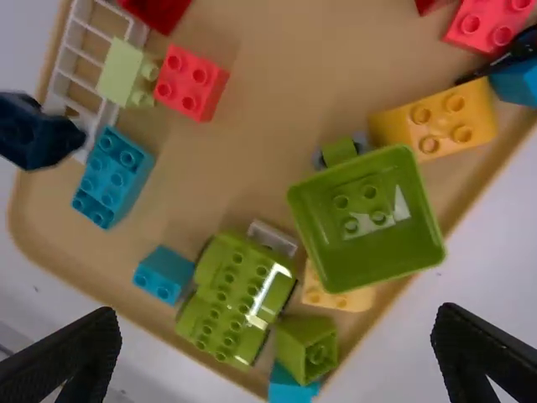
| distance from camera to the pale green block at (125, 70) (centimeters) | 18 |
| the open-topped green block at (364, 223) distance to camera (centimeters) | 18 |
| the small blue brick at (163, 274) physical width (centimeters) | 3 |
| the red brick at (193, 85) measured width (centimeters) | 4 |
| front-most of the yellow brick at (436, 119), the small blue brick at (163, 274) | yellow brick |
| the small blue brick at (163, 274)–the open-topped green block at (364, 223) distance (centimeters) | 13 |
